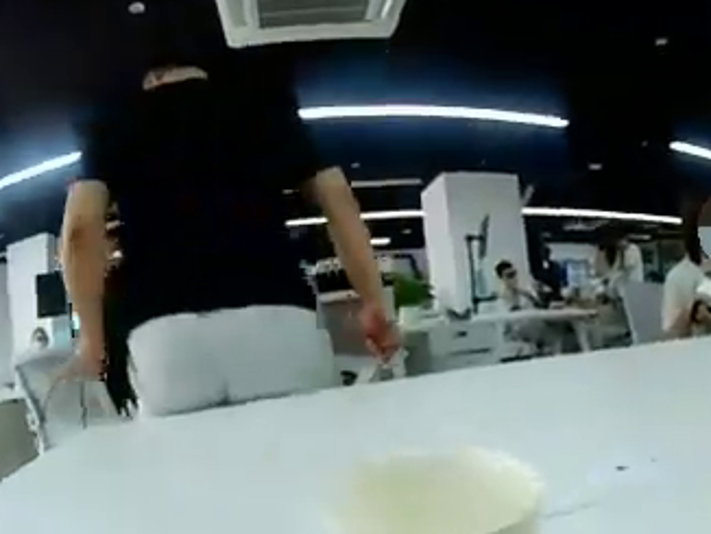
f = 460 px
Q1. Check: the spot at x=631, y=500 nearer than 0.1 m to camera?
A: Yes B: No
A1. B: No

Q2. Which one is more in the foreground, the spot at x=435, y=199 or the spot at x=513, y=419?
A: the spot at x=513, y=419 B: the spot at x=435, y=199
A2. A: the spot at x=513, y=419

Q3. Find the depth of the spot at x=685, y=175.
A: 4.14 m B: 7.21 m
A3. A: 4.14 m

Q4. Depth to the spot at x=193, y=380, please.
A: 0.31 m B: 0.84 m C: 0.52 m
A4. B: 0.84 m

Q5. Could you estimate how far the spot at x=339, y=334 is from the camera?
A: 1.86 m B: 3.49 m
A5. A: 1.86 m

Q6. Tell me if the spot at x=395, y=210 is nearer to the camera than 2 m.
A: Yes B: No
A6. B: No

Q7. If I drew a straight line from the spot at x=685, y=175 to the spot at x=631, y=500, how long would it be?
A: 3.20 m B: 5.33 m C: 8.87 m
A7. B: 5.33 m

